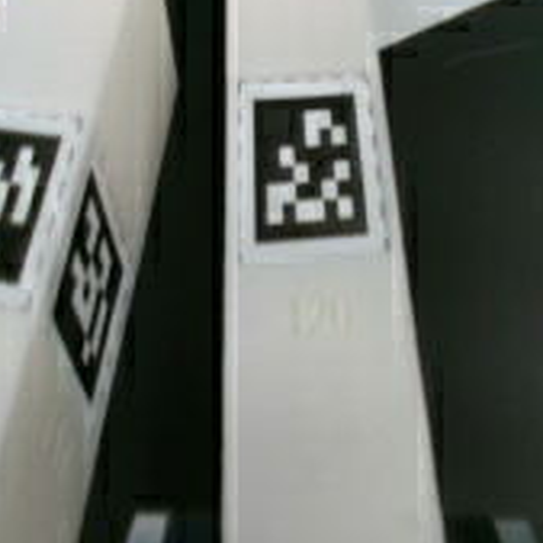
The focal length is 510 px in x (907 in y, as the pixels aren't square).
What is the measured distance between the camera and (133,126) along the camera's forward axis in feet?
0.331

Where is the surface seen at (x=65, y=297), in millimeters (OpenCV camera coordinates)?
(-33, 2, 84)

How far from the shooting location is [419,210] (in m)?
0.123

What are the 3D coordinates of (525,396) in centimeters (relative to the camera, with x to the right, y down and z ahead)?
(5.3, 1.5, 10.4)

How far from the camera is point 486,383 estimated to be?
10.6 centimetres

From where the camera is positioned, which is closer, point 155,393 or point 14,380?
point 14,380

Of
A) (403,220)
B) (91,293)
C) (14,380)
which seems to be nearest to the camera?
(14,380)

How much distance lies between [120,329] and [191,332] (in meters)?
0.015

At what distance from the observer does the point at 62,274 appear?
0.081 metres

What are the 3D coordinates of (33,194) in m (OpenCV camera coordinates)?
(-0.038, -0.007, 0.083)

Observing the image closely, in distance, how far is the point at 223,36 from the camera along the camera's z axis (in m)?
0.149

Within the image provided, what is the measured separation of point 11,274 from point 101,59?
0.026 meters

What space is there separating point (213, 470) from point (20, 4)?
6.2cm

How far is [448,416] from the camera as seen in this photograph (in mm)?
104

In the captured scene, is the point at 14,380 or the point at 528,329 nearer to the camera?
the point at 14,380

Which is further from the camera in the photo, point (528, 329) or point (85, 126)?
point (528, 329)

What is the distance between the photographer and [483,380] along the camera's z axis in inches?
4.18

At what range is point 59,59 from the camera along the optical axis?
9.4cm

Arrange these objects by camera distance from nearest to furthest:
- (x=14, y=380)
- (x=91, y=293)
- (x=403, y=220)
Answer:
(x=14, y=380)
(x=91, y=293)
(x=403, y=220)

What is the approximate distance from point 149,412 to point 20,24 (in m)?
0.049

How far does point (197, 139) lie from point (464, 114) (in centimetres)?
7.1

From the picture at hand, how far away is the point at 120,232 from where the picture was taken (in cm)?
10.5
